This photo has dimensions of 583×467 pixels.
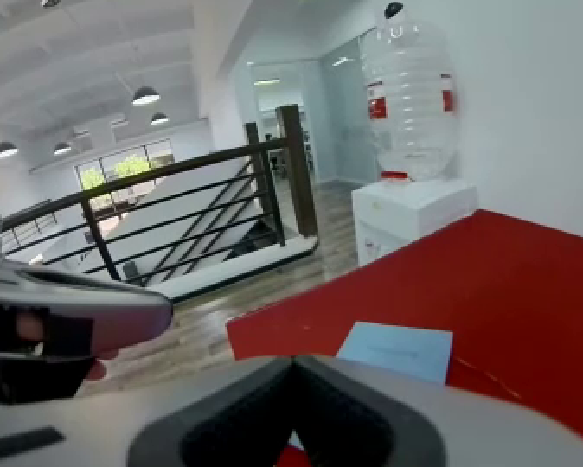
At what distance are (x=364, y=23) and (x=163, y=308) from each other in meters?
4.540

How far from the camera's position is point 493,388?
24.7cm

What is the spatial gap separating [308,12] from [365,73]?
4.212 metres

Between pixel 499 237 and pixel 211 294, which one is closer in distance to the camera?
pixel 499 237

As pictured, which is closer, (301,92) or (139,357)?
(139,357)

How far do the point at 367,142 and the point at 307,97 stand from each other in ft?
4.971

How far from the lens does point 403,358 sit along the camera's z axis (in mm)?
321

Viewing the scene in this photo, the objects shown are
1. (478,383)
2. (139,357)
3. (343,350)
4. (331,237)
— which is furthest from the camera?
(331,237)

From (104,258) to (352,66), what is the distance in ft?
14.113

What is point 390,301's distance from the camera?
450 millimetres

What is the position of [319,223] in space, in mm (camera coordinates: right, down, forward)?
(329, -113, 3080)

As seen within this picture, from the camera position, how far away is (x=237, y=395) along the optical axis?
0.241ft

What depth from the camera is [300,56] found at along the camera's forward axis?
165.80 inches

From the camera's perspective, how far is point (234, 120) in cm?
401.7

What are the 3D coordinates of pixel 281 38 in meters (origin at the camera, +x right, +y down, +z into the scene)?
(-0.182, -3.464, 3.988)

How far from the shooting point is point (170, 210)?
7.693ft

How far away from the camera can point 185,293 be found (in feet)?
6.546

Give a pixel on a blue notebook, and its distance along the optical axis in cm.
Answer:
(397, 350), 33.5 cm
